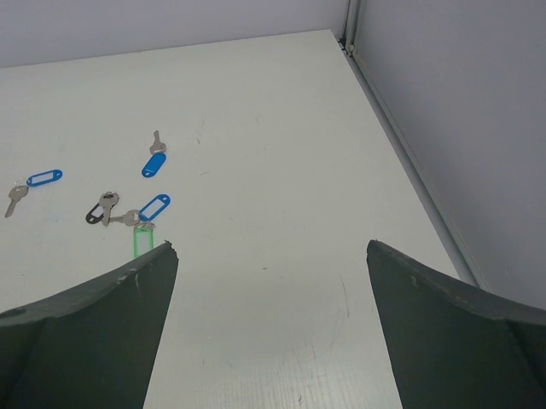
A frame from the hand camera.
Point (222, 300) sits 0.377 m from the camera.
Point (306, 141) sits 0.512 m from the camera.
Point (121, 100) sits 0.582 m from the camera.
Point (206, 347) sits 0.349 m from the camera.
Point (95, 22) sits 0.613 m from the camera.
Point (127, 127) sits 0.542 m from the camera.
